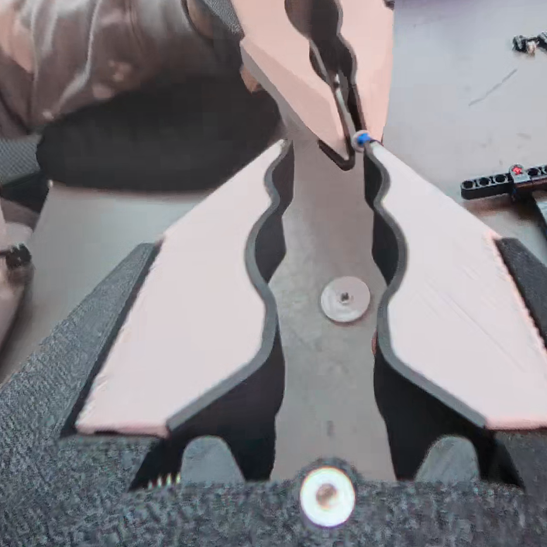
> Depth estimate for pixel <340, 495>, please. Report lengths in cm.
Around 5.8cm.
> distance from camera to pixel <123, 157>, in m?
Around 0.318m.
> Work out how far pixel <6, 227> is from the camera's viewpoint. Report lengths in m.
Around 0.317m.
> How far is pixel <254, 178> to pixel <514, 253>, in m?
Around 0.061m.
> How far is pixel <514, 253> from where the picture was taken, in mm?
Around 87mm.
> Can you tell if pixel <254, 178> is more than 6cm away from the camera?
Yes.
